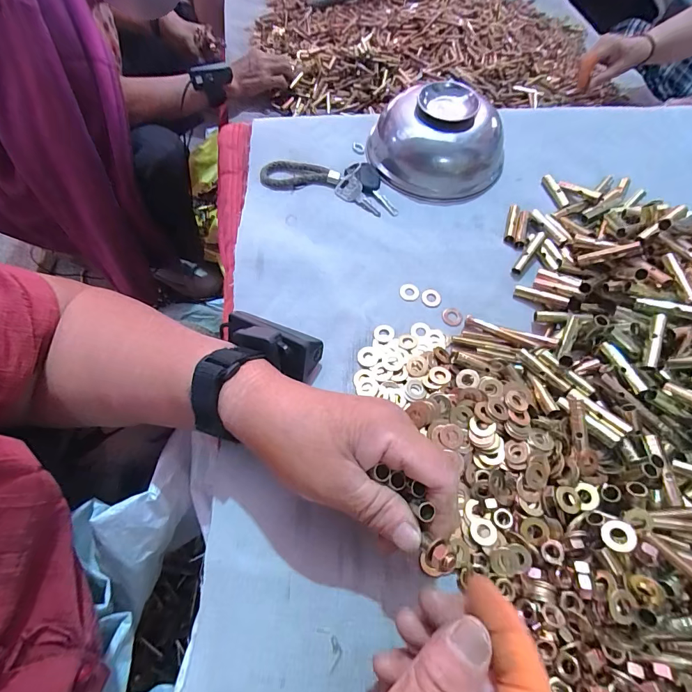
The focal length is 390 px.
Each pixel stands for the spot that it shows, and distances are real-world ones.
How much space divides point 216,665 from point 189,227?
771 millimetres

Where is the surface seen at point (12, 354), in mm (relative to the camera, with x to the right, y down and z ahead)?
(-203, 5, 237)

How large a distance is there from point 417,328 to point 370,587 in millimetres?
188

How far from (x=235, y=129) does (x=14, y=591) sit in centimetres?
42.5

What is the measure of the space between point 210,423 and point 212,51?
2.909 feet

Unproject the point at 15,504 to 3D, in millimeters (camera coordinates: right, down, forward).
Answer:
(-190, 91, 225)

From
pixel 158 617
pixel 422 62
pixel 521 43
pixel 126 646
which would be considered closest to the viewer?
pixel 126 646

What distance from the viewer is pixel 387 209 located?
384 mm

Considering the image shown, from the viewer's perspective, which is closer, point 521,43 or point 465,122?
point 465,122

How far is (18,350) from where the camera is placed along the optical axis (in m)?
0.241

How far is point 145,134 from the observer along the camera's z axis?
0.662 meters

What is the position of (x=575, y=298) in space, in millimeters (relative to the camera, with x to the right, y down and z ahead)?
(192, -40, 325)

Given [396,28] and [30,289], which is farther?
[396,28]

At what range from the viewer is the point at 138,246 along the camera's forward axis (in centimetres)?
83.6

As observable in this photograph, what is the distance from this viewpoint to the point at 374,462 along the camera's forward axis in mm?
205

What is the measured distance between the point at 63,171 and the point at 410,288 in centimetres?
72.2

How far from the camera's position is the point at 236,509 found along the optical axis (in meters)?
0.258

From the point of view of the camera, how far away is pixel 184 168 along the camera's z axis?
717 mm

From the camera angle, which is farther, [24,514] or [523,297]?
[523,297]

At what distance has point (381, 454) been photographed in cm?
20.1

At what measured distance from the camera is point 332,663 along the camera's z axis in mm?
220

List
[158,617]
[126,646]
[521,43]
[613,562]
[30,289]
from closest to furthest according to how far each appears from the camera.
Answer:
1. [613,562]
2. [30,289]
3. [126,646]
4. [158,617]
5. [521,43]

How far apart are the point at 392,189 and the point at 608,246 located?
20.0cm
